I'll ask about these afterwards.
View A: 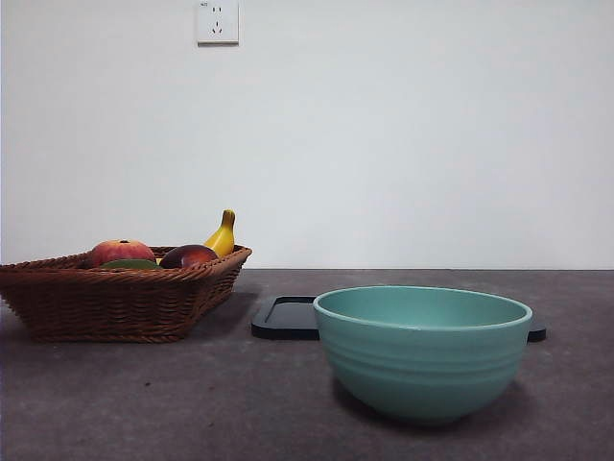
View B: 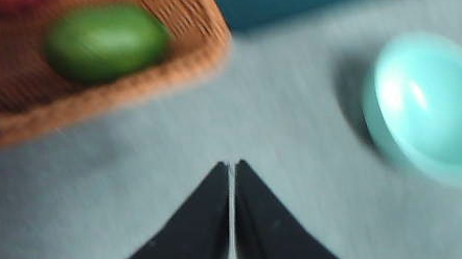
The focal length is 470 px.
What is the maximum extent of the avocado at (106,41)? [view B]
8.2cm.
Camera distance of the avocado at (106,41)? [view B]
31.9cm.
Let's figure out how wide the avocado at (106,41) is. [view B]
5.4cm.
